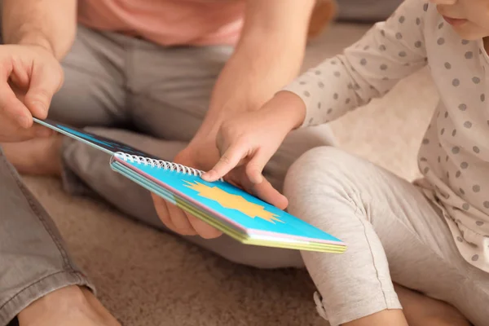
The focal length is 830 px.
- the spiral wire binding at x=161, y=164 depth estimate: 92 centimetres
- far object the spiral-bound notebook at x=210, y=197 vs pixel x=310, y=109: pixel x=310, y=109
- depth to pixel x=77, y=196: 138 centimetres
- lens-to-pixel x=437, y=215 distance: 108 centimetres
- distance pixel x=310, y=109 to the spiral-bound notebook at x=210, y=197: 31 centimetres
